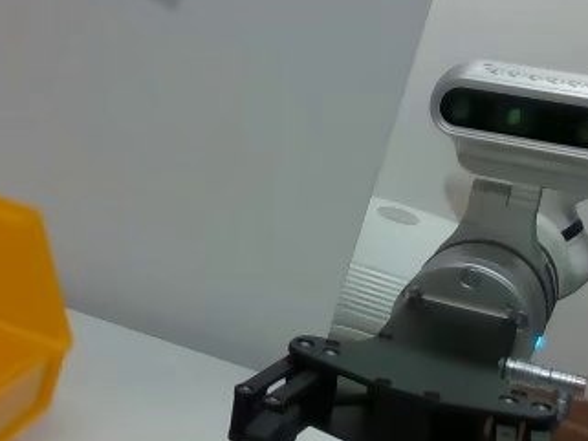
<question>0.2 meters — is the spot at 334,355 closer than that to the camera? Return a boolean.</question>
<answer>False</answer>
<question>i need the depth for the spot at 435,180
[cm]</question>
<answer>294.5 centimeters</answer>
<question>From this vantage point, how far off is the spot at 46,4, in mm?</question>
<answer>880 millimeters</answer>
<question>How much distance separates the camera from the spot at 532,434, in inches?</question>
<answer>15.4 inches</answer>
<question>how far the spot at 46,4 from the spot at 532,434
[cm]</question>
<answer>61.4 centimeters</answer>
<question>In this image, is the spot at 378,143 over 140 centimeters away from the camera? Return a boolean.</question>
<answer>False</answer>
